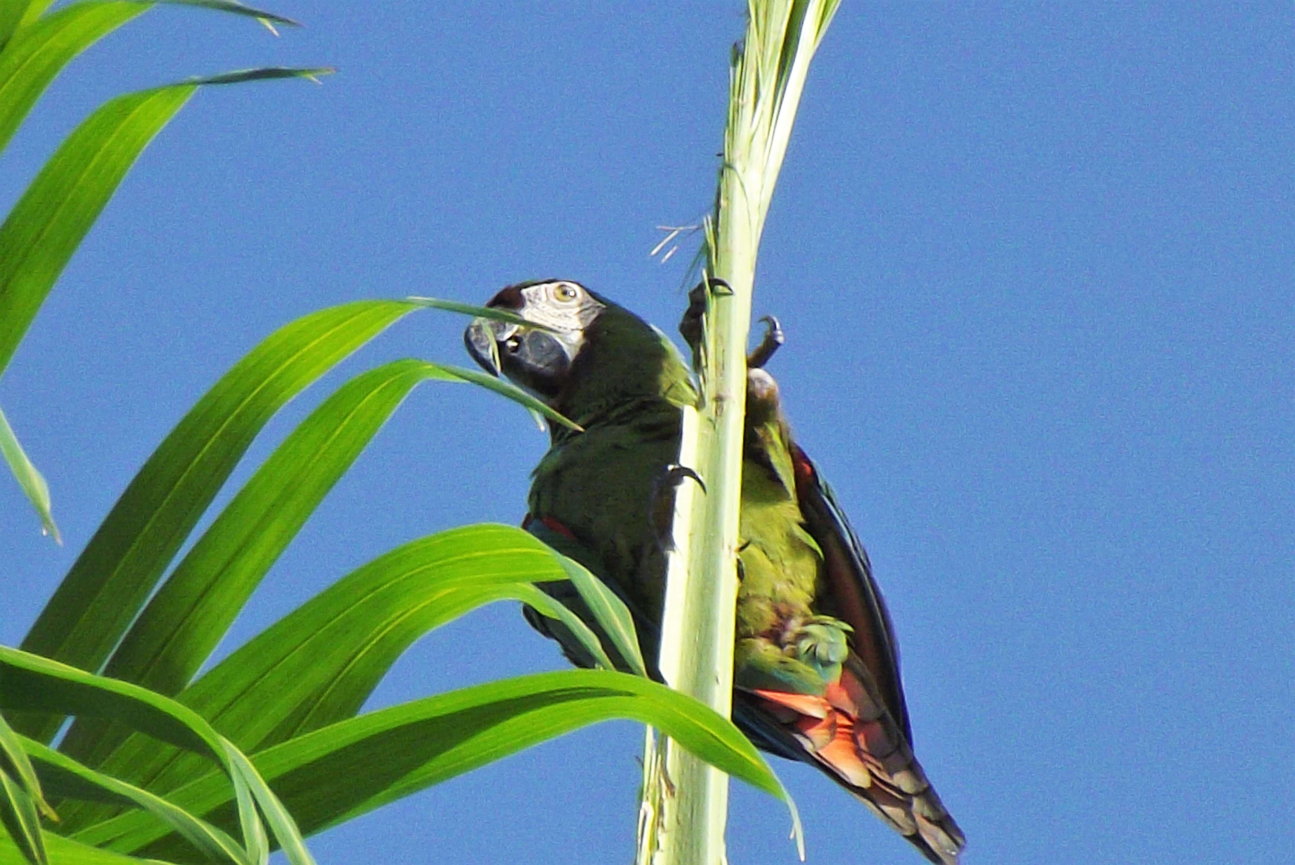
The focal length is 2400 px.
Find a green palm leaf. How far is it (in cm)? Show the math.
Location: (185, 487)
Edges: (14, 724), (364, 300)
Apparent size = √((364 - 14)² + (724 - 300)²) = 550 px
Physical size ≈ 32.0 cm
Distance from the camera = focal length · physical size / apparent size = 2400 · 32.0 / 550 = 139.6 cm
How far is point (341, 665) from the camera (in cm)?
136.8
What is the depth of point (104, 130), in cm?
142.4
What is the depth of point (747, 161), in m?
1.604
